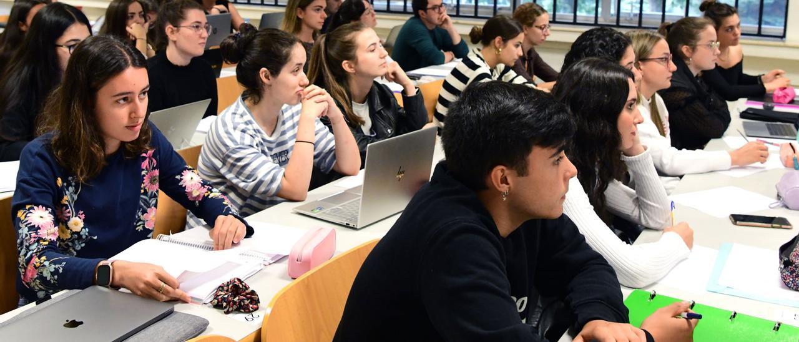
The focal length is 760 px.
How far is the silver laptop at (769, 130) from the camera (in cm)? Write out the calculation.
Edge pixels: (742, 128), (797, 132)
Real size across the view: about 25.4 cm
Size in the image = sqrt((797 - 742)^2 + (132 - 128)^2) = 55 px
Distance = focal length * real size / size in the image = 760 * 25.4 / 55 = 351.0 cm
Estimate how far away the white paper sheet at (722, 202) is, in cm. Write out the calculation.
Edge pixels: (670, 197), (774, 202)
Real size across the view: about 32.9 cm
Size in the image = sqrt((774 - 670)^2 + (202 - 197)^2) = 104 px
Distance = focal length * real size / size in the image = 760 * 32.9 / 104 = 240.4 cm
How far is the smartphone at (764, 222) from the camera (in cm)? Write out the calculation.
Edge pixels: (730, 219), (791, 223)
Real size across the view: about 17.5 cm
Size in the image = sqrt((791 - 730)^2 + (223 - 219)^2) = 61 px
Distance = focal length * real size / size in the image = 760 * 17.5 / 61 = 218.0 cm
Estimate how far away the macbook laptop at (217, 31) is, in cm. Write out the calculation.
Edge pixels: (216, 14), (216, 47)
Real size across the view: about 23.2 cm
Size in the image = 47 - 14 = 33 px
Distance = focal length * real size / size in the image = 760 * 23.2 / 33 = 534.3 cm
